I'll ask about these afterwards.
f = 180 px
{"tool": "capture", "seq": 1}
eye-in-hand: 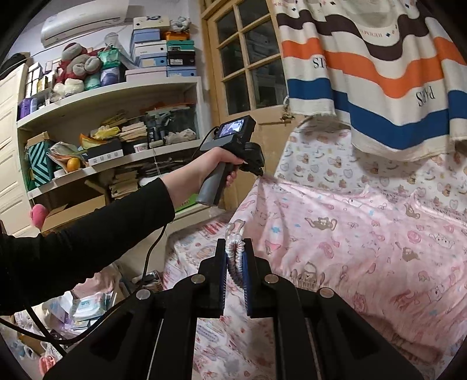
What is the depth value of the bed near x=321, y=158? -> 54.6 cm.
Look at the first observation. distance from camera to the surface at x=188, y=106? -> 111.4 cm.
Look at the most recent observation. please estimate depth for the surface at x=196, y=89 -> 103.9 cm.
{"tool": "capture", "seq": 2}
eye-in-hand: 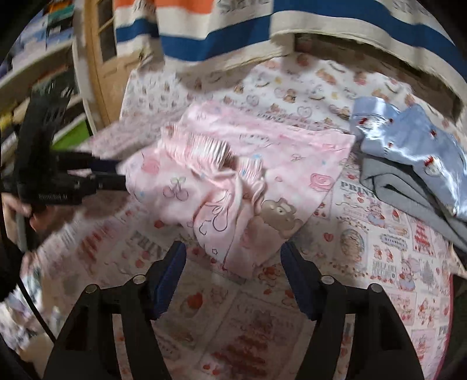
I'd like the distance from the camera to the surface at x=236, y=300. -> 11.1 cm.
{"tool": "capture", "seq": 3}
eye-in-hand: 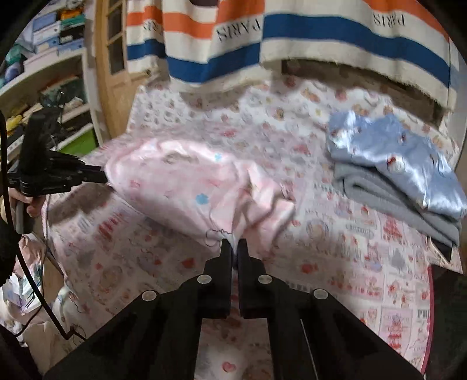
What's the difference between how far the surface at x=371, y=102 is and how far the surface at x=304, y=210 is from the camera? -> 6.6 cm.
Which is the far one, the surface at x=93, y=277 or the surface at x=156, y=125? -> The surface at x=156, y=125.
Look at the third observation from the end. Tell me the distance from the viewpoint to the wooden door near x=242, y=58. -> 87.1 cm.
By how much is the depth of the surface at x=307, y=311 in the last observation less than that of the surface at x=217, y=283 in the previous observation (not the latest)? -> 6.2 cm.
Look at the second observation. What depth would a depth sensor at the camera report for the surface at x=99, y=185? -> 15.0 cm.
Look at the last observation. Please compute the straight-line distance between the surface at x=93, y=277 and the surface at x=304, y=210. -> 26.8 cm.
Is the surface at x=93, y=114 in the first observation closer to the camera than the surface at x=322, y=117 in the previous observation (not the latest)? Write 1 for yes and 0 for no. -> 0
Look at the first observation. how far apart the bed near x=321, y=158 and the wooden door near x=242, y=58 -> 83.3 cm.
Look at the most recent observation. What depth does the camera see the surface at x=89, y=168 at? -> 20.2 cm.
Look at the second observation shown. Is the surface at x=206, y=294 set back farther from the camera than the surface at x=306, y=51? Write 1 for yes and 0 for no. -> 0
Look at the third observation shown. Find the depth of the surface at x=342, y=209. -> 20.9 cm.
